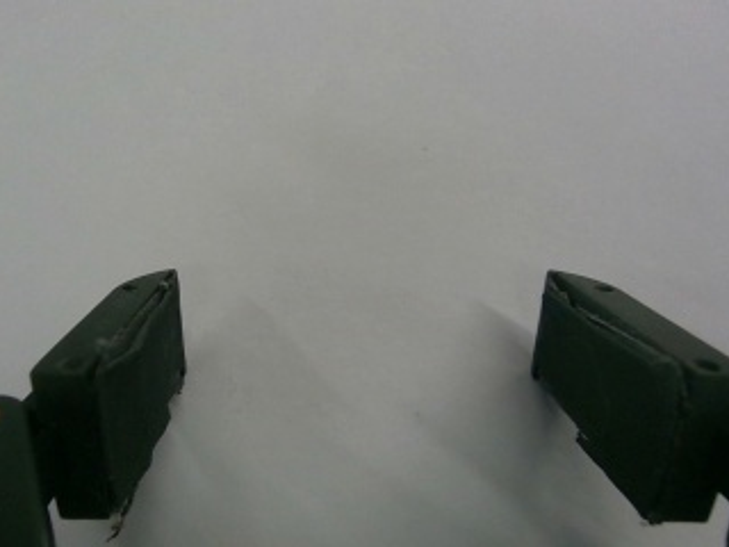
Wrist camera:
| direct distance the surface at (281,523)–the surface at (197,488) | 2 centimeters |
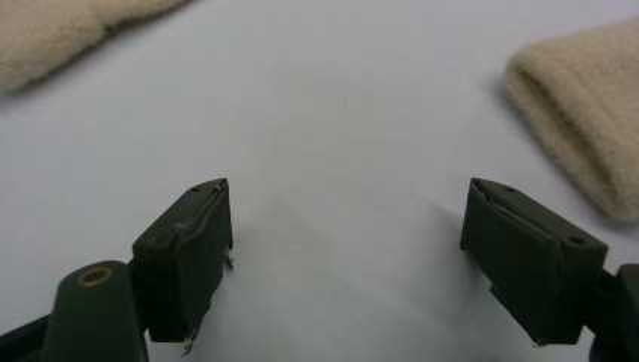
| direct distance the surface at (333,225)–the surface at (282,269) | 2 centimeters |
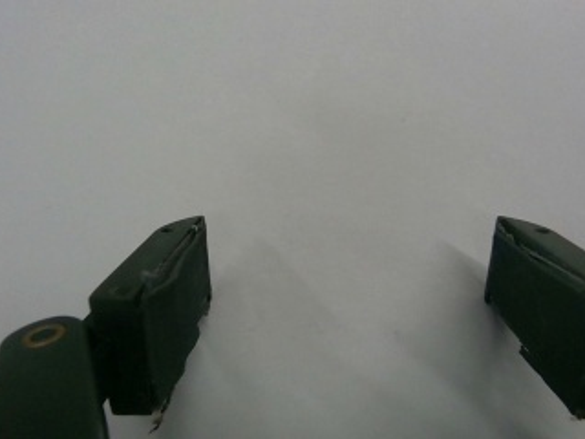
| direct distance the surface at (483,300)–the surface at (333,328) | 4 centimeters |
